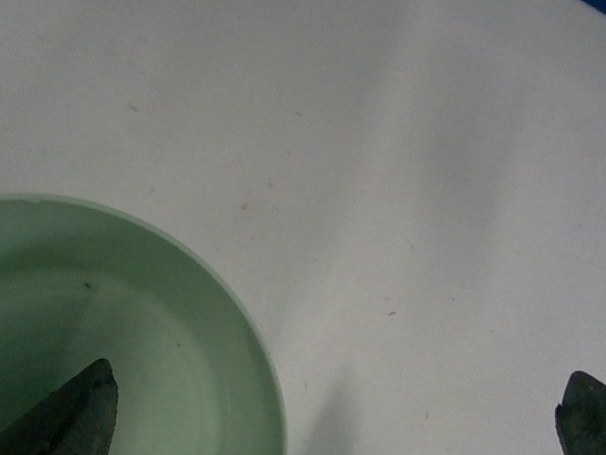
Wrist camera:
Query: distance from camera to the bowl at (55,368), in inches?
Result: 5.8 in from the camera.
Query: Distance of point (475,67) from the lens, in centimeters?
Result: It's roughly 23.0 cm from the lens.
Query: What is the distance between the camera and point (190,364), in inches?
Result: About 6.1 in from the camera.
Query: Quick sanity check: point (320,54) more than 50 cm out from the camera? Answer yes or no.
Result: No
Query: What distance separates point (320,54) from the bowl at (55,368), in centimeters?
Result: approx 14.2 cm
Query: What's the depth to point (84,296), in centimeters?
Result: Estimated at 15.1 cm.
